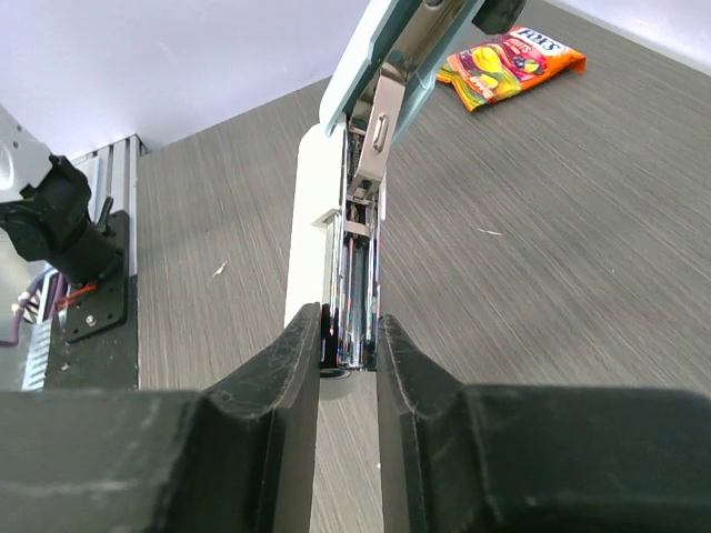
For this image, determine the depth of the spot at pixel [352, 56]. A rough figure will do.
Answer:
15 cm
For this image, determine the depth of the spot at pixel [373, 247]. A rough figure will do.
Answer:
15 cm
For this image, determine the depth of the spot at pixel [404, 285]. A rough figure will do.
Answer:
41 cm
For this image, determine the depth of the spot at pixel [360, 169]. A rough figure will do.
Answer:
15 cm
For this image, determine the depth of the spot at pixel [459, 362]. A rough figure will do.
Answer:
35 cm
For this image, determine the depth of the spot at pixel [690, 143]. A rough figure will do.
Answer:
44 cm
